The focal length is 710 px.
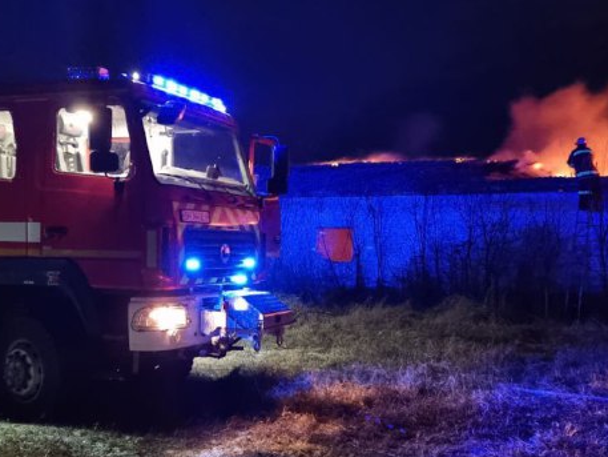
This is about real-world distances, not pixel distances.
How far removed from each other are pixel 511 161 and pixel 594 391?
9981 millimetres

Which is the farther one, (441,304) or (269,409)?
(441,304)

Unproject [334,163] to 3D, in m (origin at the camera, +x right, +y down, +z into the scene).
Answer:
(0.81, -1.73, 19.07)

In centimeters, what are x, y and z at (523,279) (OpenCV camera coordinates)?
(440, 103, 1428)

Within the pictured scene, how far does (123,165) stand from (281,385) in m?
2.97

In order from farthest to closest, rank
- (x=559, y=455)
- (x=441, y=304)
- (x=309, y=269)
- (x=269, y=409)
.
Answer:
1. (x=309, y=269)
2. (x=441, y=304)
3. (x=269, y=409)
4. (x=559, y=455)

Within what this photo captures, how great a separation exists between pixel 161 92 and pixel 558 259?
10.5m

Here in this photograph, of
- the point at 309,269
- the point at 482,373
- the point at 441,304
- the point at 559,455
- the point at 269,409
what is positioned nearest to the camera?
the point at 559,455

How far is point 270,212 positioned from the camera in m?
7.41

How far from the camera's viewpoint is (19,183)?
19.7 ft

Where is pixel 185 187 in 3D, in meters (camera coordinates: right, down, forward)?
(-0.99, -0.34, 5.86)

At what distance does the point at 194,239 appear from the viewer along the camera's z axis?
5914mm

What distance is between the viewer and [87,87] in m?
5.86

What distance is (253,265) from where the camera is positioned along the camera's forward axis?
22.6ft

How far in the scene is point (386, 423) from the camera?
237 inches

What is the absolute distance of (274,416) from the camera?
6195 millimetres

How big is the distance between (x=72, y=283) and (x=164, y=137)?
1458 mm

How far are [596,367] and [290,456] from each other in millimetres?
4738

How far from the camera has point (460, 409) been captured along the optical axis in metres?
6.40

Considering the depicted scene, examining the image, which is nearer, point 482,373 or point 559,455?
point 559,455

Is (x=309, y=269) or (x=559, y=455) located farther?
(x=309, y=269)

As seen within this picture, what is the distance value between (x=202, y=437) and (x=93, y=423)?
1126 millimetres

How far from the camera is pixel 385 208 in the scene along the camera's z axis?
15.8 m
